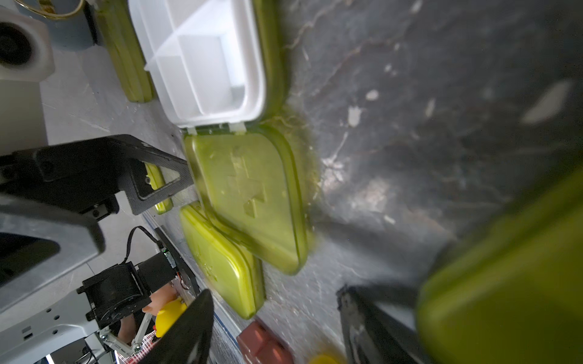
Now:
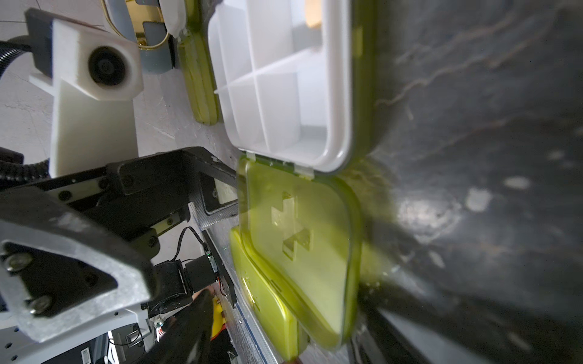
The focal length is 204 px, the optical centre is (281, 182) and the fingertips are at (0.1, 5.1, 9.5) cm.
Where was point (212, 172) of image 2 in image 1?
[144, 157]
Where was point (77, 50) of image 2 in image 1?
out of view
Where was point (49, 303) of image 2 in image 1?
out of view
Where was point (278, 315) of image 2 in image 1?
[233, 277]
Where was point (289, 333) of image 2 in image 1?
[246, 288]
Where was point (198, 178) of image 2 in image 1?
[128, 165]
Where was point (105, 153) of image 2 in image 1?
[10, 140]
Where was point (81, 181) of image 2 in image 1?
out of view
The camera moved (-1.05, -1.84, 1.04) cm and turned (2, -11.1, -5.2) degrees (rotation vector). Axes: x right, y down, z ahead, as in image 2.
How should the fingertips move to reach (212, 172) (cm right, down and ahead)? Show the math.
Same point in image 1: (144, 157)
Lens distortion: small, but non-square pixels can throw off triangulation
Depth ≈ 16.4 cm
Right of the camera = (x - centre x) · depth / focal length = (212 - 281) · 16.4 / 204 = -5.5 cm
Down from the camera = (y - centre y) · depth / focal length = (172 - 182) · 16.4 / 204 = -0.8 cm
Offset = (right, down, depth) - fingertips = (-5.5, -0.8, 16.4) - (0.1, 5.1, 9.5) = (-5.6, -5.9, 6.9) cm
Between the fingers? no
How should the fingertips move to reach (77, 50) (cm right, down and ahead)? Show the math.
Same point in image 1: out of view, so can't triangulate
Depth ≈ 9.5 cm
Right of the camera ≈ -9.5 cm
Down from the camera ≈ -5.7 cm
Offset = (right, down, depth) - fingertips = (-9.5, -5.7, 9.5) - (0.1, 5.1, 9.5) = (-9.6, -10.8, 0.0) cm
Between the fingers? no
